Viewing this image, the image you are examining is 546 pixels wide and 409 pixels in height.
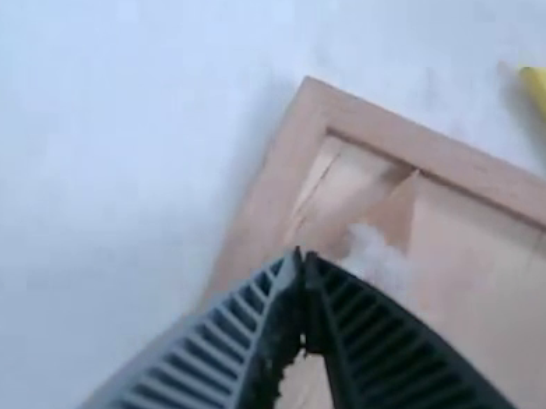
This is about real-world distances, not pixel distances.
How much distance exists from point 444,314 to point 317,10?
84 mm

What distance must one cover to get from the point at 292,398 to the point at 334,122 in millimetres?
69

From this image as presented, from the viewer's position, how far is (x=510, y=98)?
15.5cm

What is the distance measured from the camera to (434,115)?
6.21 inches

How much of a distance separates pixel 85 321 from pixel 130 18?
0.079 meters

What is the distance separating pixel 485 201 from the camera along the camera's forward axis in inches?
5.99

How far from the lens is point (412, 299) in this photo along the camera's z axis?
0.154 m

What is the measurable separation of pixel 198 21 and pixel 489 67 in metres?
0.077

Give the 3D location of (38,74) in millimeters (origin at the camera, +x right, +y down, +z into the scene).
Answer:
(-61, -34, 172)

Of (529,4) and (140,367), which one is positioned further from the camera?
(529,4)

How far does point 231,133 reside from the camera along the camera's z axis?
164 mm

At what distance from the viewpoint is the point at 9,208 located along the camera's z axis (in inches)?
6.72

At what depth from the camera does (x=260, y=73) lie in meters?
0.164

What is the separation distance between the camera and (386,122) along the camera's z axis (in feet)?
0.505

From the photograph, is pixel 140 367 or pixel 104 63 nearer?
pixel 140 367

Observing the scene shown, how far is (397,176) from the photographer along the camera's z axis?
155 millimetres

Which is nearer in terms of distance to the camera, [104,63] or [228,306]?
[228,306]

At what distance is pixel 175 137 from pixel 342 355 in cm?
8.4

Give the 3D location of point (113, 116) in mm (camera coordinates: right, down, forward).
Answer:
(-41, -23, 168)

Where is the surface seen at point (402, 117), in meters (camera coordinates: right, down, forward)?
(0.032, -0.021, 0.154)

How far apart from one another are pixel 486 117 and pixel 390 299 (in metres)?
0.066
